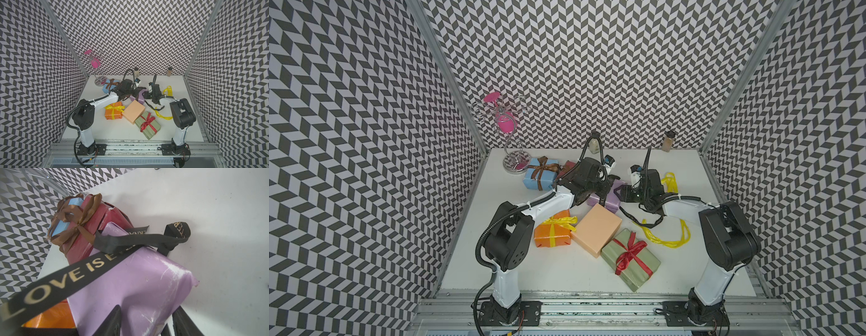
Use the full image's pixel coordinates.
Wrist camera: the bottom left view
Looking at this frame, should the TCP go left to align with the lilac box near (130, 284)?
yep

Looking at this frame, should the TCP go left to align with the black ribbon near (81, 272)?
yep

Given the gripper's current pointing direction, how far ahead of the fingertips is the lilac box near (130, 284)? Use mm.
Estimated 8 mm.

